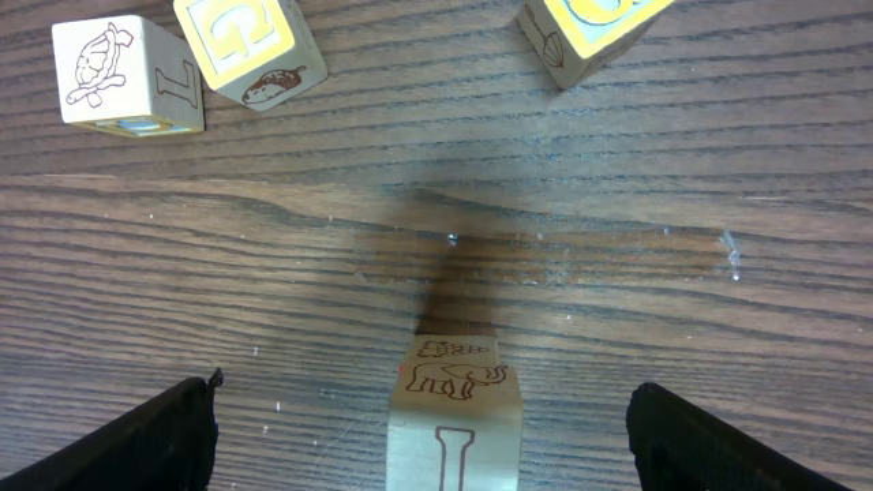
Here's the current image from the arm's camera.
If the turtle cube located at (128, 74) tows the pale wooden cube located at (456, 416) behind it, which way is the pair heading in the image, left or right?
left
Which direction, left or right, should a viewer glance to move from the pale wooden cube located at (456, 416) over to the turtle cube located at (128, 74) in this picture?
left
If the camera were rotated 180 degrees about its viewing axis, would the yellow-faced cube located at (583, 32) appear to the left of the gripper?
yes
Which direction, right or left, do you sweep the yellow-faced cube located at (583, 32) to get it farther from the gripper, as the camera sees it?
right
